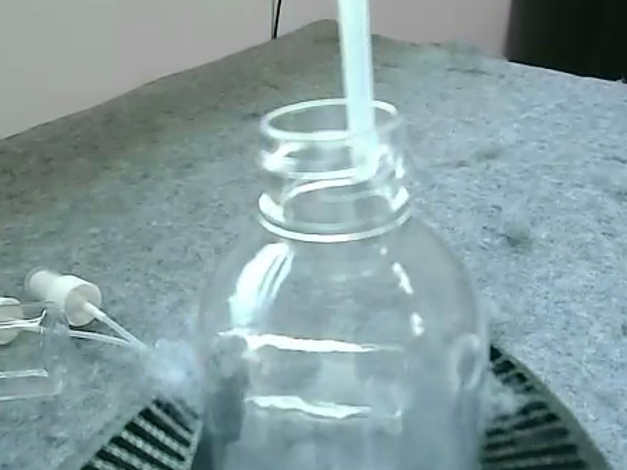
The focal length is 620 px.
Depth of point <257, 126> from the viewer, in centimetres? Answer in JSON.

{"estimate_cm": 50.8}

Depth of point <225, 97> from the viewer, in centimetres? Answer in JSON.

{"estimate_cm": 55.6}

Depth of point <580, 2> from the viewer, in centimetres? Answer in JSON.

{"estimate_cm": 125.9}

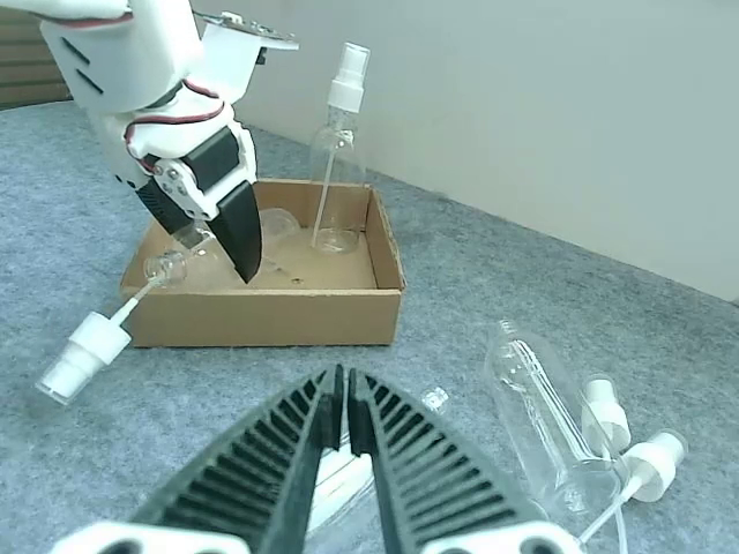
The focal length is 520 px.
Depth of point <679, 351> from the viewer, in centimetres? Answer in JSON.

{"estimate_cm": 34.7}

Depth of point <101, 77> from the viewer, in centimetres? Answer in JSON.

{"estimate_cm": 22.1}

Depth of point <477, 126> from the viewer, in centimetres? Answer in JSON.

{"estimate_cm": 46.1}

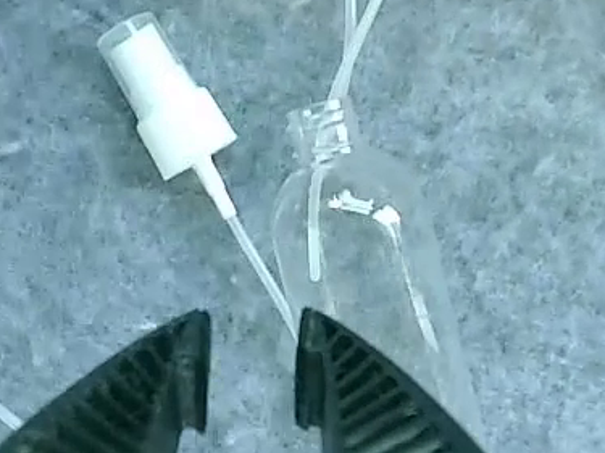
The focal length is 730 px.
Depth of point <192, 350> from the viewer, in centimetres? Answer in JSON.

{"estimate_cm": 11.9}

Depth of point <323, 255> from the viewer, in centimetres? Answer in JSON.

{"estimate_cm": 21.1}

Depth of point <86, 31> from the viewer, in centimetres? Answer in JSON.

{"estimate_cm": 19.7}

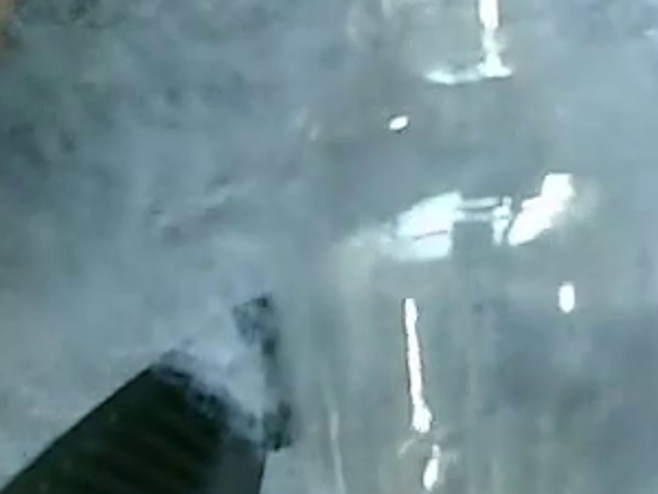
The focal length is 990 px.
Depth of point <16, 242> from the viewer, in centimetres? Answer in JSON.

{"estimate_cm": 13.0}

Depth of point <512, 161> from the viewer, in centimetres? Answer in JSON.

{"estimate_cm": 10.5}

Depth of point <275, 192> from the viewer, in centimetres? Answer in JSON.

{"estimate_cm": 12.3}

